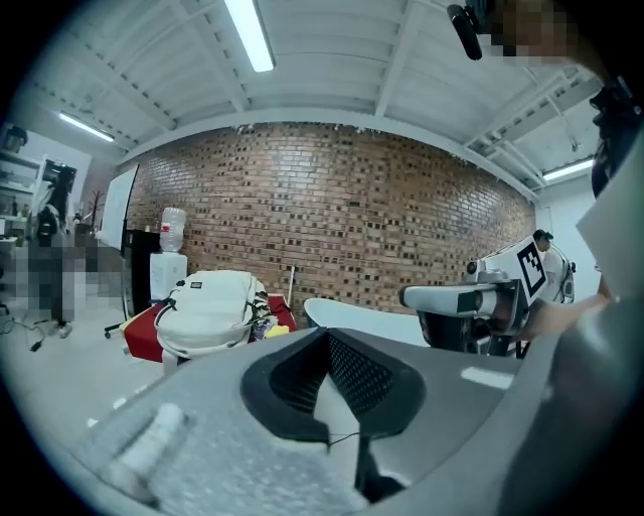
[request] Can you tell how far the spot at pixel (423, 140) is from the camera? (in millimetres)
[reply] 1314 mm
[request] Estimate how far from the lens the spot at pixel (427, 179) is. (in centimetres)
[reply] 132.1 cm
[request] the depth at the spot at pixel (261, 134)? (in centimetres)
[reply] 132.6 cm
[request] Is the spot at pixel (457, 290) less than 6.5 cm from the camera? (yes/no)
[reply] No
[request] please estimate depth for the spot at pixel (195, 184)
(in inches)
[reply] 52.2 in
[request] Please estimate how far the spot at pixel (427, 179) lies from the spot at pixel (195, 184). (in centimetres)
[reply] 252.6 cm
